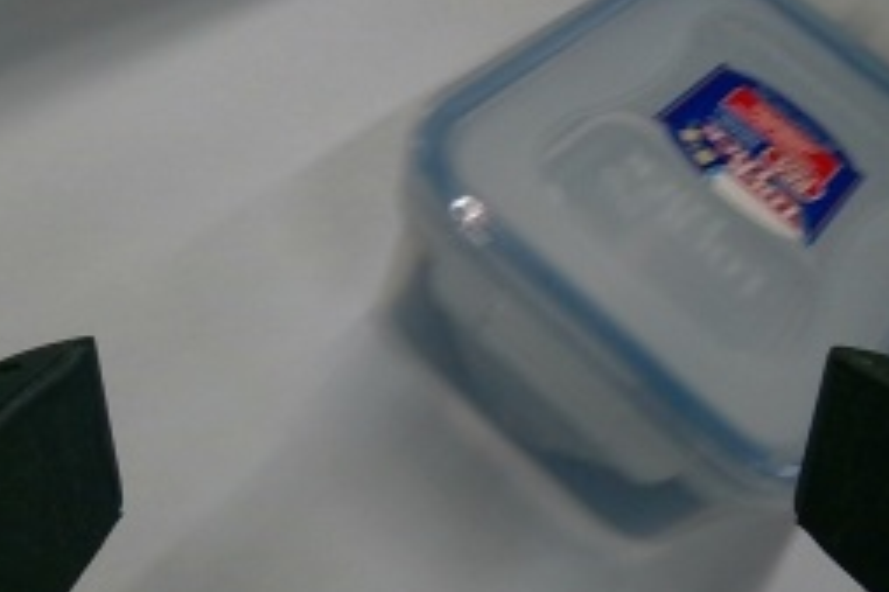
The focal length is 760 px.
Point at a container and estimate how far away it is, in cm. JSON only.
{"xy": [708, 208], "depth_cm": 13.9}
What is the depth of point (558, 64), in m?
0.145
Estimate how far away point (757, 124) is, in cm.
15.3
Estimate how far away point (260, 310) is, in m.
0.162
